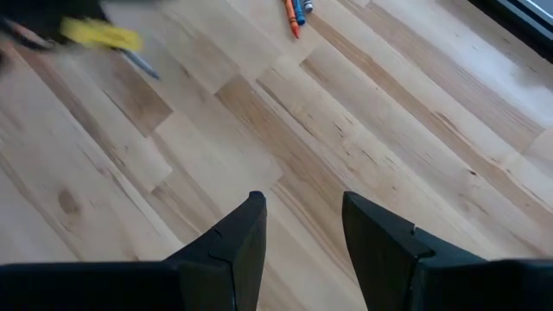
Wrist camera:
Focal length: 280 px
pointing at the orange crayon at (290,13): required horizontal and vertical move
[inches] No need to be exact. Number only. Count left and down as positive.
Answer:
(+0, -4)
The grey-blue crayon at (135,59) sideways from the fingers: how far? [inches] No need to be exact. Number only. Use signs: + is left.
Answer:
+7
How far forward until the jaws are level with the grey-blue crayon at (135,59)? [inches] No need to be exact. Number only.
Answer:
10
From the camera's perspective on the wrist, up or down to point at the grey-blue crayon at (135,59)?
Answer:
up
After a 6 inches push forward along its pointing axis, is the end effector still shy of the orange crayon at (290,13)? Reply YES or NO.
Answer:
YES
